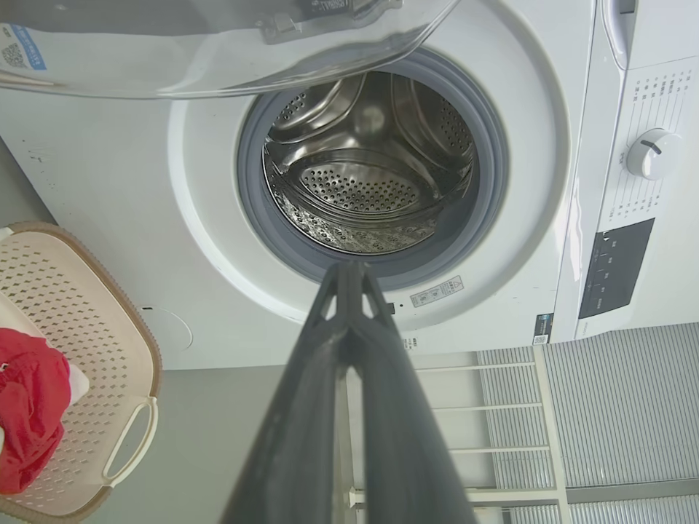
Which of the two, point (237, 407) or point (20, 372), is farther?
point (237, 407)

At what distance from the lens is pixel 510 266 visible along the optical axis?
0.50 metres

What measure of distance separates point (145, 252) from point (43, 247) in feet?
0.44

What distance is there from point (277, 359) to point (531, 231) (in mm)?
458

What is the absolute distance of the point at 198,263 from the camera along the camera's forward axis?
1.769 feet

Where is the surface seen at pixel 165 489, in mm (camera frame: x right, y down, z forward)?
(-367, 455, 716)

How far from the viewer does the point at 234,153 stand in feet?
1.51

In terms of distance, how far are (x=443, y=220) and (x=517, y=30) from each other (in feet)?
0.77

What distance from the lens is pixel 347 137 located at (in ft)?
1.53

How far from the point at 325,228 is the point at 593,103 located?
369 mm

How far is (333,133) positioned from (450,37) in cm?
17.7

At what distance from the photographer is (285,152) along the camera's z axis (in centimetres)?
48.2

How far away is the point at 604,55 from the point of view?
344mm

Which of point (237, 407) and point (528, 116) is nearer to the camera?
point (528, 116)

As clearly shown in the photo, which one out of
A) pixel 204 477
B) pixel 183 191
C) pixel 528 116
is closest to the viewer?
pixel 528 116

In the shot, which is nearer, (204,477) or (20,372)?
(20,372)

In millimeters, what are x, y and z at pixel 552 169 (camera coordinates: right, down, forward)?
(244, -111, 419)

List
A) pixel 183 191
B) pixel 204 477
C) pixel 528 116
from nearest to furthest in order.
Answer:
1. pixel 528 116
2. pixel 183 191
3. pixel 204 477

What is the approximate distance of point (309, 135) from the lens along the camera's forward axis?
0.47 meters

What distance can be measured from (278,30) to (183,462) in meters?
0.84

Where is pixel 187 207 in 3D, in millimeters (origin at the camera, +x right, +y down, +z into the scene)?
(-223, -75, 494)

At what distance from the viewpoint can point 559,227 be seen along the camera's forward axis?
45.1 cm

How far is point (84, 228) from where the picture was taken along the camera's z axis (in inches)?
20.73
